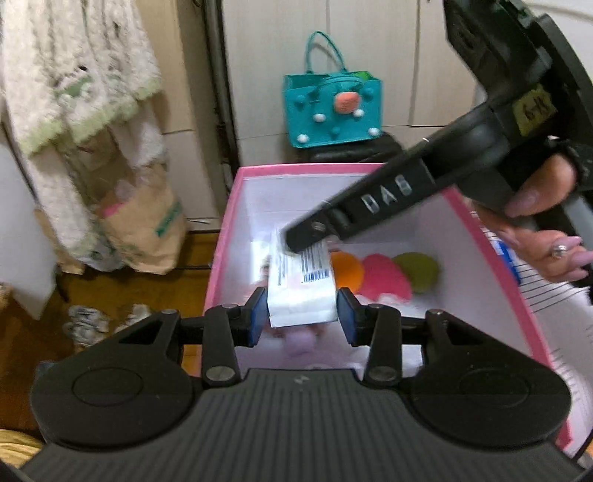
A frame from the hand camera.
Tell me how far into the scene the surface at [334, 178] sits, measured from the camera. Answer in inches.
10.4 in
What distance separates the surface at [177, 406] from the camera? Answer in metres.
0.042 m
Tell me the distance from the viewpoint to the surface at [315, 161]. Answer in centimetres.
79.9 cm
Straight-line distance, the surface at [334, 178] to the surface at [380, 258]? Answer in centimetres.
8.9 cm
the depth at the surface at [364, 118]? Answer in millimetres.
767 mm
